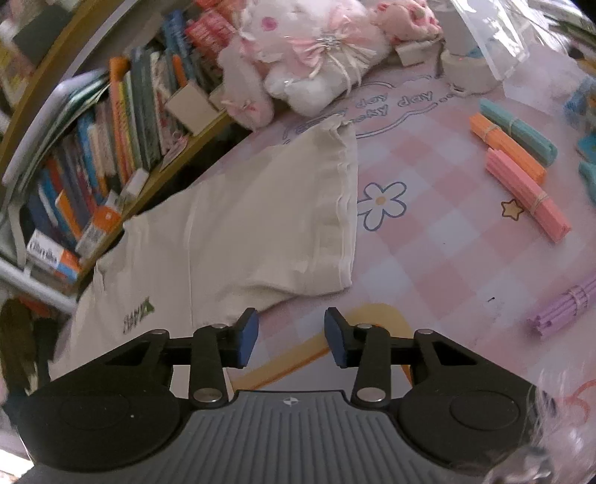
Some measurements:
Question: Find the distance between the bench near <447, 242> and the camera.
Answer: 14.9 cm.

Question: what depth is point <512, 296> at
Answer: 11.2 cm.

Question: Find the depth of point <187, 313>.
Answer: 24.4 cm.

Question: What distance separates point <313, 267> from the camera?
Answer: 18.8 cm.

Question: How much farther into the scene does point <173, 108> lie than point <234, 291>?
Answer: 14.9 cm.

